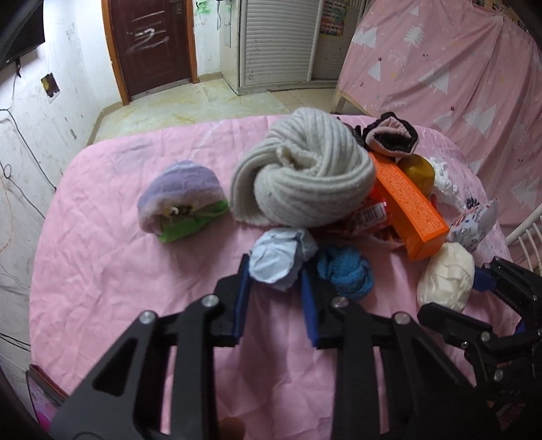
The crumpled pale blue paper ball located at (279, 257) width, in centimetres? I'd put it at 2.8 cm.
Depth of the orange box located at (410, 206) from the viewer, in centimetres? That's 11.1 cm.
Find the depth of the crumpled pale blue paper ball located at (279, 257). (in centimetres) About 10.3 cm.
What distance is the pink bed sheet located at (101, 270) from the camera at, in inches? Somewhere near 4.2 in.
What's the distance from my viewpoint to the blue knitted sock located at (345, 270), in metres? Somewhere near 0.103 m.
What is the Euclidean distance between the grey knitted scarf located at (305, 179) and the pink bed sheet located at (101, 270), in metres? The distance is about 0.150 m.
